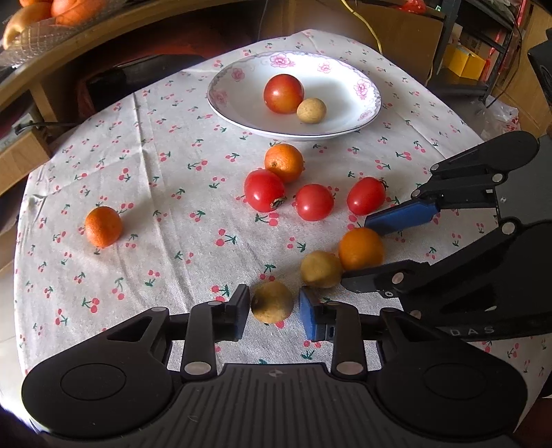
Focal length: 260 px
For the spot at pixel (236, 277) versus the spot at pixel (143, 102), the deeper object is the spot at pixel (143, 102).
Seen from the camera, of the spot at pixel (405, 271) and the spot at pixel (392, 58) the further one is the spot at pixel (392, 58).
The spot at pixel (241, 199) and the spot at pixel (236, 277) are 6.7 centimeters apart.
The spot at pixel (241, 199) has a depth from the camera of 20.8 centimeters.
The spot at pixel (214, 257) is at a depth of 18.3 centimeters.
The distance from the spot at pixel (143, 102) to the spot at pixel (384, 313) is 36.1 centimeters.
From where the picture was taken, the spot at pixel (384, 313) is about 9.1 centimeters away.
